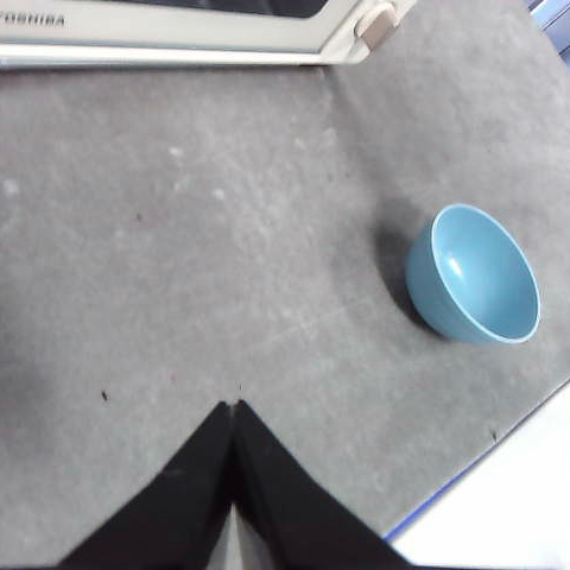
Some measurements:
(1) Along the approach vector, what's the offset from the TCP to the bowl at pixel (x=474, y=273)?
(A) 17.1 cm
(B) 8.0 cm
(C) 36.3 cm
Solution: (C) 36.3 cm
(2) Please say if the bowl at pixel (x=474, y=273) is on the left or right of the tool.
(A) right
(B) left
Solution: (A) right
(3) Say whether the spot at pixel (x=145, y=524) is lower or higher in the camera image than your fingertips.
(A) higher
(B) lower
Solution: (B) lower
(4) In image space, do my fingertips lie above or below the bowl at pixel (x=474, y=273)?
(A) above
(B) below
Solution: (B) below
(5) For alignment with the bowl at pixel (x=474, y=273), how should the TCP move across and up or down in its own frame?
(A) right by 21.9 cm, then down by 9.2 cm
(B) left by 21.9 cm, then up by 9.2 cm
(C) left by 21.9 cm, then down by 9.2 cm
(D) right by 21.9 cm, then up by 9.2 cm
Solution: (A) right by 21.9 cm, then down by 9.2 cm
